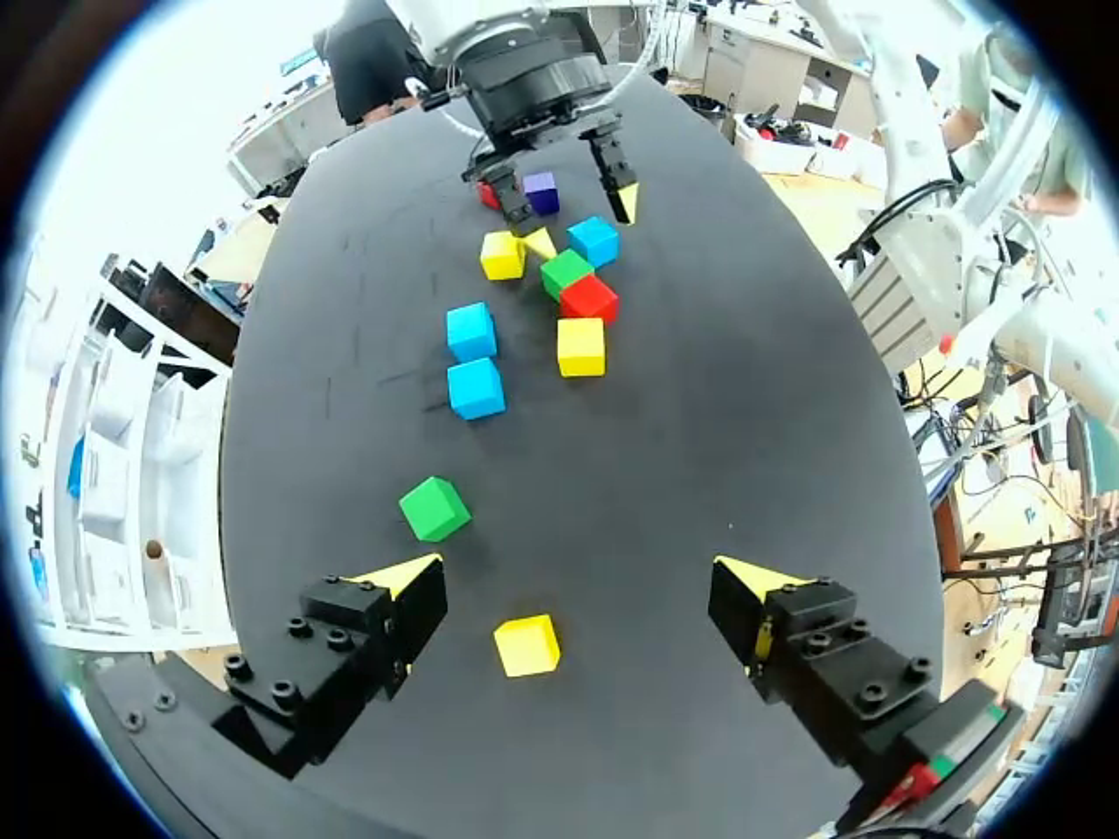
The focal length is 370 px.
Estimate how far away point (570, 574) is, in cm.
22.3
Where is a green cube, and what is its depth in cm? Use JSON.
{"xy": [432, 507], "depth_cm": 21.2}
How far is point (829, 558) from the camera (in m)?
0.209
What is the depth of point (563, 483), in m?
0.241
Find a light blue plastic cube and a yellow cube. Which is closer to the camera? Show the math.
Light blue plastic cube: pixel (597, 240), depth ≈ 26.5 cm
Yellow cube: pixel (581, 345), depth ≈ 23.5 cm
Depths: 23.5 < 26.5
Answer: yellow cube
